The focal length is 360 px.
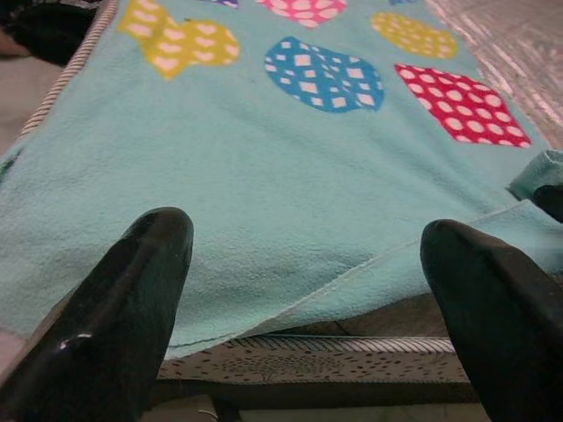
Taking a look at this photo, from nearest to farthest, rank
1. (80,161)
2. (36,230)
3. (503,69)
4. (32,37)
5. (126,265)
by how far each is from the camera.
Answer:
1. (126,265)
2. (36,230)
3. (80,161)
4. (503,69)
5. (32,37)

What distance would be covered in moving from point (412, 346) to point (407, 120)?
0.216 meters

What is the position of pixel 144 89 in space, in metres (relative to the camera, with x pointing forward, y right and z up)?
(0.275, -0.108, 0.094)

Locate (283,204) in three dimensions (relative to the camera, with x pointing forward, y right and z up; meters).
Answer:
(0.238, -0.001, 0.005)

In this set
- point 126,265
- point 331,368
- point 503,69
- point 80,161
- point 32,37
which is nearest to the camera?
point 126,265

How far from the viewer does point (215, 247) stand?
0.203 meters

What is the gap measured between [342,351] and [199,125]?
19.6 centimetres

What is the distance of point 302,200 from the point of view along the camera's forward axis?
0.246 m

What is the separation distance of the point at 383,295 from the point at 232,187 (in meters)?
0.118

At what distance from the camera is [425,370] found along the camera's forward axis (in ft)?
1.106

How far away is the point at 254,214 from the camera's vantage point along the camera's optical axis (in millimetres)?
226

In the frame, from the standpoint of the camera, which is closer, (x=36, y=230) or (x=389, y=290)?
(x=36, y=230)

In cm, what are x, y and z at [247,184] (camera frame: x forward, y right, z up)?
(24.1, -2.5, 1.8)

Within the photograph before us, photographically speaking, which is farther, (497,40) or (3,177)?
(497,40)

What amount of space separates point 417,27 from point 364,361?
0.501m

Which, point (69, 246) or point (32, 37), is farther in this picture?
point (32, 37)

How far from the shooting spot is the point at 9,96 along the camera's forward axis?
0.824m

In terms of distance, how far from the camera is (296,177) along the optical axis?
10.23 inches

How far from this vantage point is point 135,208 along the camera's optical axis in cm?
20.4

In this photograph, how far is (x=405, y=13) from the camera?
58.0 cm

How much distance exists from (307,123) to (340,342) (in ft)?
0.588

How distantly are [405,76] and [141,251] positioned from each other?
0.431m

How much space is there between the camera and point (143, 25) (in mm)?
326
